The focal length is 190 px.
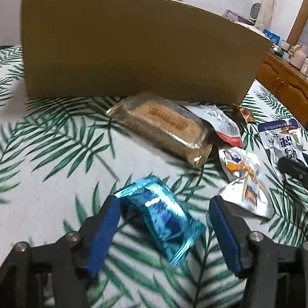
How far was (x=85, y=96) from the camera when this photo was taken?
20.7cm

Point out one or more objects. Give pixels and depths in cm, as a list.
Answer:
- leaf-print bed [14,162]: 13.0 cm
- shiny blue snack packet [165,217]: 11.7 cm

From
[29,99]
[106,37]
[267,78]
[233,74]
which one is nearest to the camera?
[106,37]

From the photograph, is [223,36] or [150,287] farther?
[223,36]

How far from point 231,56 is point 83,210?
0.231 metres

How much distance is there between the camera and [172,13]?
0.479 feet

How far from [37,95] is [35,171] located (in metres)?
0.108

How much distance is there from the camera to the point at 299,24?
1110mm

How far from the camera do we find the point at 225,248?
80mm

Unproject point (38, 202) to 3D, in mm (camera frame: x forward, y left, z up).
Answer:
(116, 85, -35)

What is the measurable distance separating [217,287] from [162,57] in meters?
0.219

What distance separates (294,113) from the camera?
1107 millimetres

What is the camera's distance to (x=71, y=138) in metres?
0.163

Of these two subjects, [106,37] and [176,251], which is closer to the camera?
[176,251]

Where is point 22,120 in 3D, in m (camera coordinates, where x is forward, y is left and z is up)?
(0.162, 0.140, 0.034)

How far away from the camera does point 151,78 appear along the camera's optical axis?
0.684ft

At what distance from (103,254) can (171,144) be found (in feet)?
0.369

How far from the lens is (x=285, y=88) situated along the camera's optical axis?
113.7 cm
